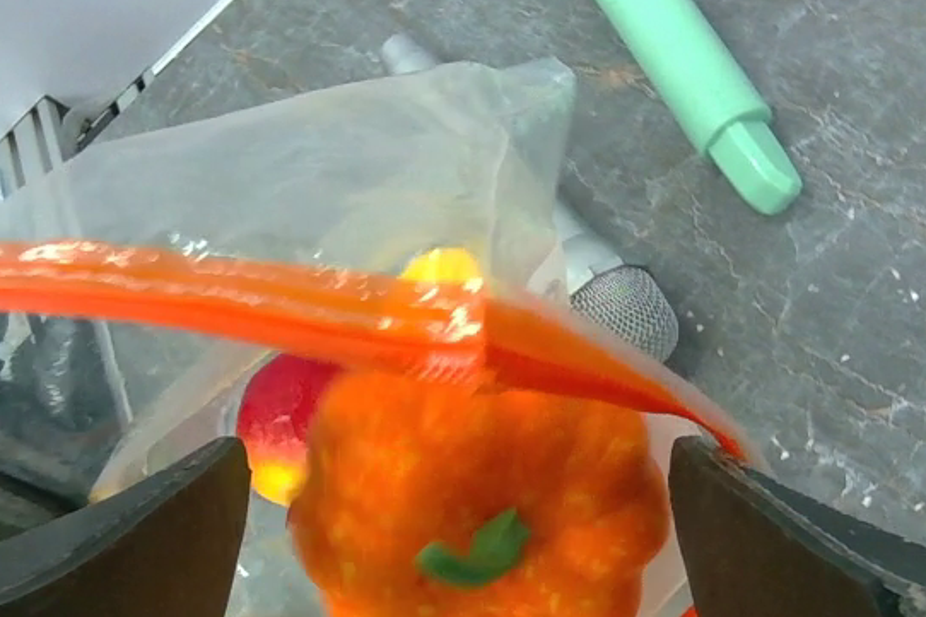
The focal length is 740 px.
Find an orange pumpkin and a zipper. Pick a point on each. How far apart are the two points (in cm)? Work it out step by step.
Orange pumpkin: pixel (482, 544), depth ~ 13.4 cm
Zipper: pixel (173, 296), depth ~ 10.2 cm
Difference across the image ~ 6.0 cm
Depth difference = 13.4 - 10.2 = 3.2 cm
Total distance = sqrt(difference across the image**2 + depth difference**2) = sqrt(6.0**2 + 3.2**2) = 6.8 cm
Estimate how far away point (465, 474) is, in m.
0.13
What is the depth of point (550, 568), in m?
0.14
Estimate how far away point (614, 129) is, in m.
0.35
